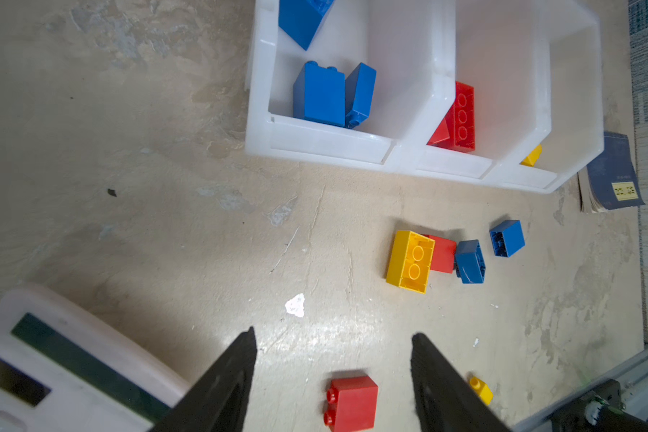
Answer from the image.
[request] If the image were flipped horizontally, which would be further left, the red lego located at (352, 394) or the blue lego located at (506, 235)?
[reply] The blue lego.
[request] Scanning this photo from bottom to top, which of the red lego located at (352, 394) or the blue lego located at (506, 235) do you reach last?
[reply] The blue lego.
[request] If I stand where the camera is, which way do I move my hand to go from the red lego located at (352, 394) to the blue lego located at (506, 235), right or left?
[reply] Right.
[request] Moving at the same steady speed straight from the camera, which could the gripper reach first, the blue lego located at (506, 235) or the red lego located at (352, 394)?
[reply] The red lego.
